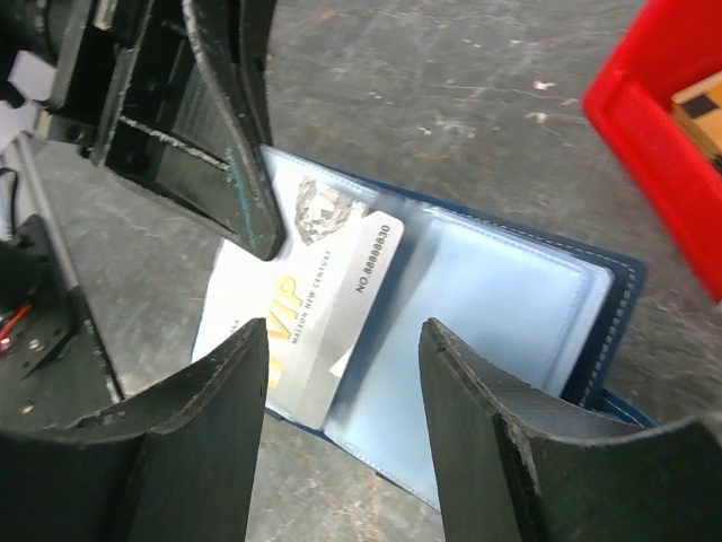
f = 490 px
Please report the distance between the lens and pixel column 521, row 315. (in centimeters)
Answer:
14.6 centimeters
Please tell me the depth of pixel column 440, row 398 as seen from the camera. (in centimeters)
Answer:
11.3 centimeters
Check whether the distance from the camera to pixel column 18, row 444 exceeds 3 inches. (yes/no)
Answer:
no
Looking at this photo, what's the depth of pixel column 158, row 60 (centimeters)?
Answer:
18.4 centimeters
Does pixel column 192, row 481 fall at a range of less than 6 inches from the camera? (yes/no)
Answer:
yes
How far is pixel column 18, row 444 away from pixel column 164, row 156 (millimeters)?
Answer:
174 millimeters
